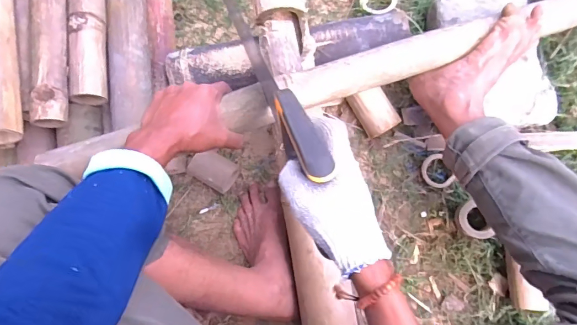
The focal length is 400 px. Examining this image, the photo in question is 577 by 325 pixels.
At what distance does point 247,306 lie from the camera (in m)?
0.587

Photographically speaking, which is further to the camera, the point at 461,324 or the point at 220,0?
the point at 220,0

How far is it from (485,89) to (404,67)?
5.20 inches

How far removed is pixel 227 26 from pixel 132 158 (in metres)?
0.476

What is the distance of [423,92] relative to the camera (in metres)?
0.640

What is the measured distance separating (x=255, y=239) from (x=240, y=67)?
30.0 cm

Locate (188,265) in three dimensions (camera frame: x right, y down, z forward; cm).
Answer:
(-12.8, 13.2, 52.5)

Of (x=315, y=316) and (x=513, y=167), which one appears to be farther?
(x=315, y=316)

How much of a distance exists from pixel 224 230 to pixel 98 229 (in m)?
0.390

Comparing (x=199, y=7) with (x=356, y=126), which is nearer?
(x=356, y=126)

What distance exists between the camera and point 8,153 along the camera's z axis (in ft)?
2.317

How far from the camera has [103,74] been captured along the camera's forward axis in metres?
0.678

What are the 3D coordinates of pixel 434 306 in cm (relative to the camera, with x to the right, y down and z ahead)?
(25.8, 25.4, 69.1)

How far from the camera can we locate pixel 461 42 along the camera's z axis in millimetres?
611

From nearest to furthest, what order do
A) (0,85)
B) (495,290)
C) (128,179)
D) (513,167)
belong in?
1. (128,179)
2. (513,167)
3. (0,85)
4. (495,290)

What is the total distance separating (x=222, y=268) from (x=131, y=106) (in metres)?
0.315

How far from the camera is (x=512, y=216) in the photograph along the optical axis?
0.490 meters

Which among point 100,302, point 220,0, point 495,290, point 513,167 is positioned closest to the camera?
point 100,302

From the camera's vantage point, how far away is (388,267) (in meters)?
0.350

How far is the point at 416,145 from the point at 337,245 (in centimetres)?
44.7

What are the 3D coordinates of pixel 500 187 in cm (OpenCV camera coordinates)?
(28.4, 3.4, 51.7)

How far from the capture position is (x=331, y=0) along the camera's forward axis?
0.820 metres

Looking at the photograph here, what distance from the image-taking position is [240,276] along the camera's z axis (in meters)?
0.575
